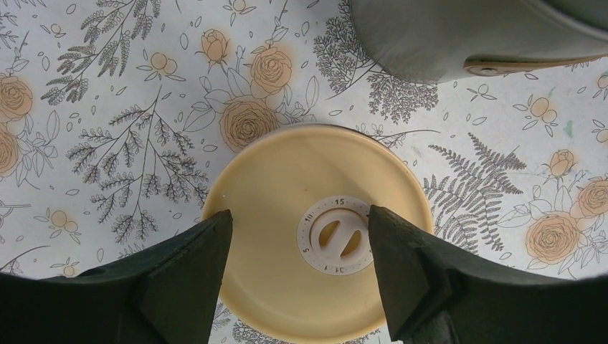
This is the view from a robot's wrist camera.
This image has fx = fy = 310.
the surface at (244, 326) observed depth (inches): 9.6
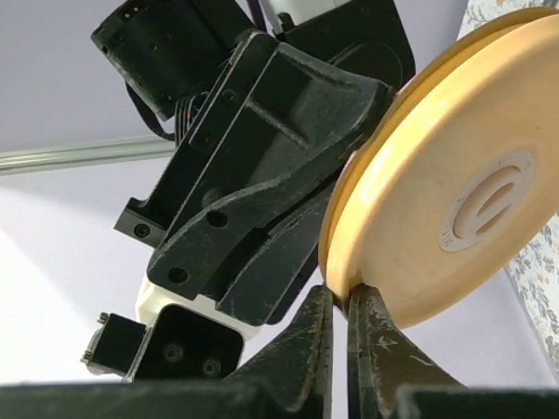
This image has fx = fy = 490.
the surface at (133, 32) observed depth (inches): 9.7
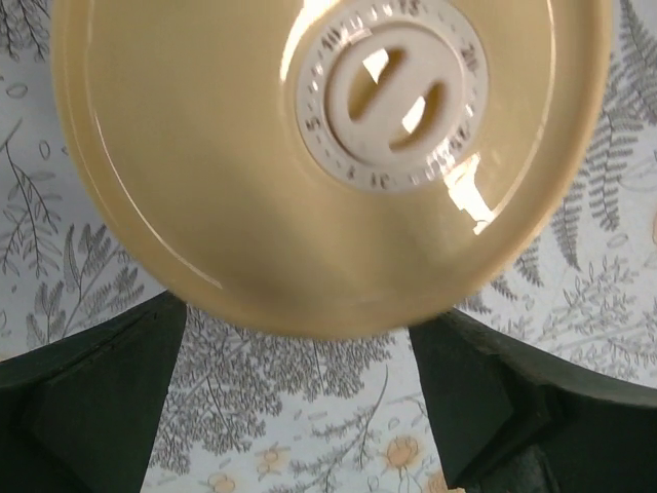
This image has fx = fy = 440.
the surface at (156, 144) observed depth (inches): 3.5
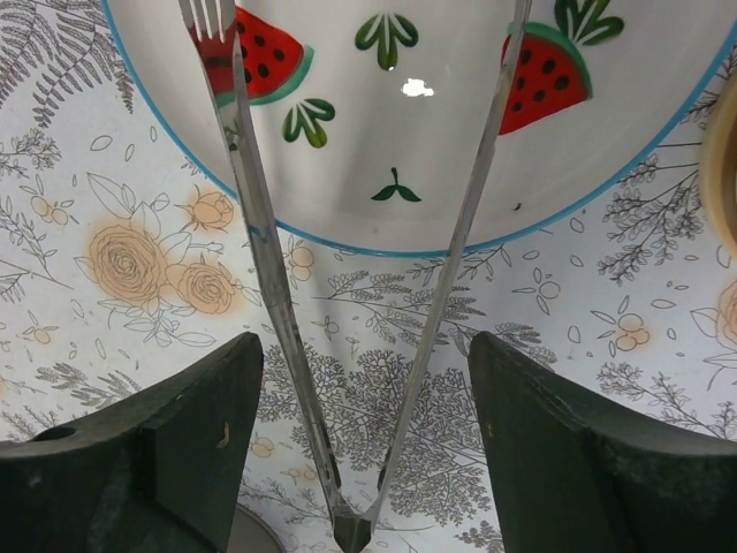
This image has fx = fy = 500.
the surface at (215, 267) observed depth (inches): 9.1
